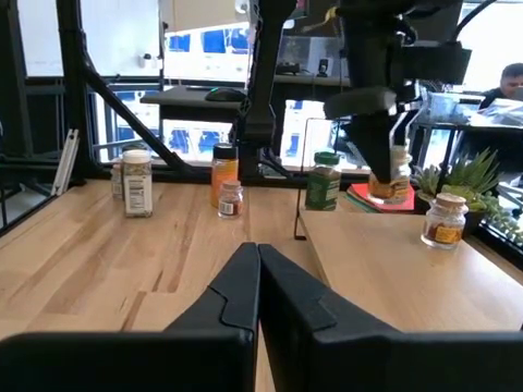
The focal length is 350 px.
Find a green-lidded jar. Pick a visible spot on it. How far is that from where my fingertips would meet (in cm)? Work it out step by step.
Where the fingertips would meet: at (259, 257), depth ≈ 10.9 cm
Green-lidded jar: at (325, 174), depth ≈ 60.1 cm
Forward = object depth − fingertip depth = 60.1 − 10.9 = 49.2 cm
Right of the fingertips ≈ 16.0 cm
Down from the fingertips ≈ -5.7 cm
Total distance = √(forward² + right² + down²) = √(49.2² + 16.0² + (-5.7)²) = 52.0 cm
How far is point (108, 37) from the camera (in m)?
2.750
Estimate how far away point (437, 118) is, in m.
2.187
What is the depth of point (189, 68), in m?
3.150
